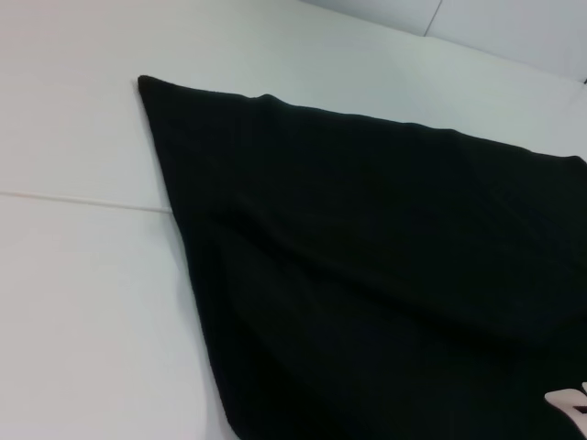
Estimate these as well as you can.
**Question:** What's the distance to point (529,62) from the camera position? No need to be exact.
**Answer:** approximately 1055 mm

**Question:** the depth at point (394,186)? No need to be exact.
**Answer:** approximately 466 mm

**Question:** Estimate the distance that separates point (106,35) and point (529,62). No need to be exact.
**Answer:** approximately 836 mm

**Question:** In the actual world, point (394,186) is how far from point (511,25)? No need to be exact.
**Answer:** approximately 692 mm

